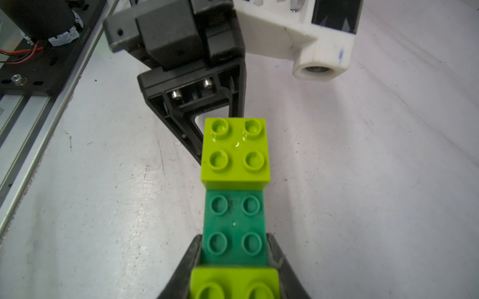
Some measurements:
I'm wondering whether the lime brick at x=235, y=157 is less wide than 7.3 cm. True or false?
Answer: True
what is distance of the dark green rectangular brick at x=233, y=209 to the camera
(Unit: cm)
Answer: About 8.3 cm
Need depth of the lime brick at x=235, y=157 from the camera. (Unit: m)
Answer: About 0.081 m
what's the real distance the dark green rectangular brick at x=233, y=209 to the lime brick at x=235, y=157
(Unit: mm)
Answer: About 24 mm
